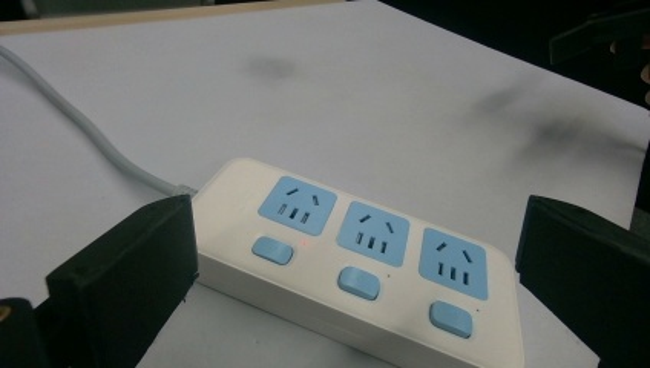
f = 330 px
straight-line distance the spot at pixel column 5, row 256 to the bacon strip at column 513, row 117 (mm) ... not in the image
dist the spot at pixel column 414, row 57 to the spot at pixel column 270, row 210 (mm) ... 367
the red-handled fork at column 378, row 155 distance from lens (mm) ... no red-handled fork in this image
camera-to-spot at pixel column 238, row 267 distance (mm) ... 146
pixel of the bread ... not in frame
